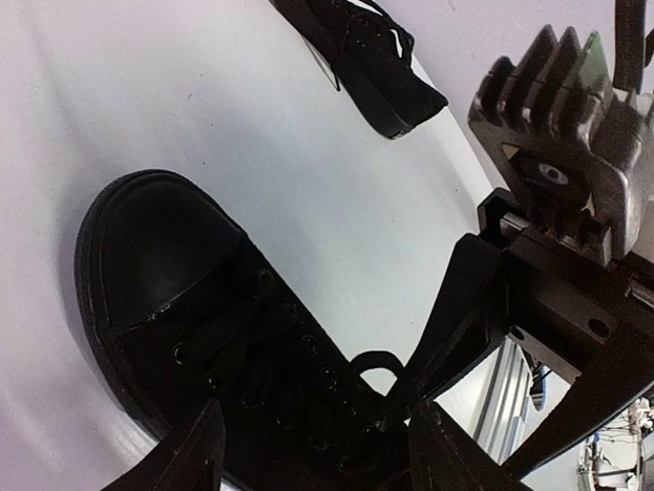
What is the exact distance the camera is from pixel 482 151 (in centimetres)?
57.8

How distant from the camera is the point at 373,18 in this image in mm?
300

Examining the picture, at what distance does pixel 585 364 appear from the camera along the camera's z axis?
0.380 ft

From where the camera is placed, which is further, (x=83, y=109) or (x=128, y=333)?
(x=83, y=109)

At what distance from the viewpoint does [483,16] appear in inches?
18.77

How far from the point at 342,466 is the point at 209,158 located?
0.176 meters

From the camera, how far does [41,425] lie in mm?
97

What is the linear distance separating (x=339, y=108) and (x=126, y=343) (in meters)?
0.274

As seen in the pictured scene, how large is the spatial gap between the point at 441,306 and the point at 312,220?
13.4cm

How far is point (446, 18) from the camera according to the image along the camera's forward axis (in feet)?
1.663

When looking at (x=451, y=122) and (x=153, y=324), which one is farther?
(x=451, y=122)

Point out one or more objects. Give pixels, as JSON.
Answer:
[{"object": "laces", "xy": [248, 349]}]

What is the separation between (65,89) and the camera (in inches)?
5.58

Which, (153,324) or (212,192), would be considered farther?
(212,192)

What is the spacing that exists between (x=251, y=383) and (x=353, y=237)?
160 millimetres

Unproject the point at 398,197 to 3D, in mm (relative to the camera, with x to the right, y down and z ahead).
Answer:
(68, -45, 333)

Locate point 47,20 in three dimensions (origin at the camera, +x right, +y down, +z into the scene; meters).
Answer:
(-0.168, -0.134, 0.138)

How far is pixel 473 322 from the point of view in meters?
0.133
